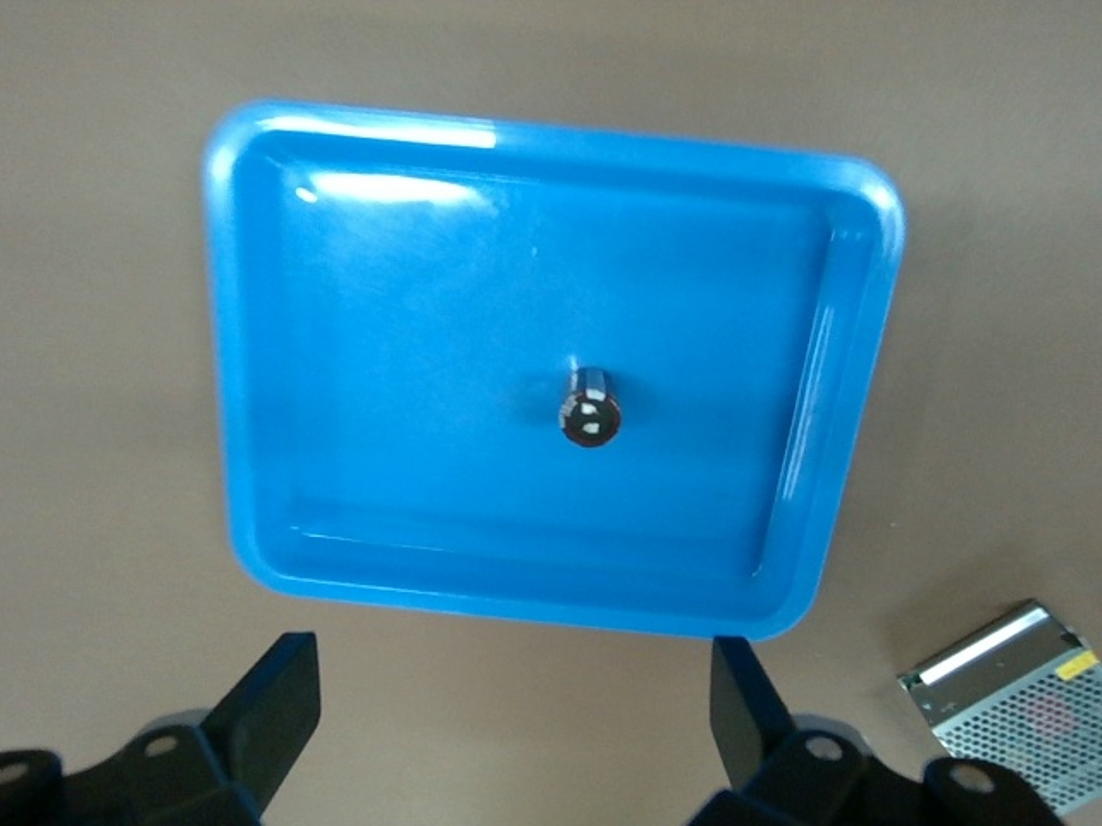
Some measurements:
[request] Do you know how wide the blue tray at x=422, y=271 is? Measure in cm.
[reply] 33.3 centimeters
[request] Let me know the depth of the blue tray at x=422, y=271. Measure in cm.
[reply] 35.1 centimeters
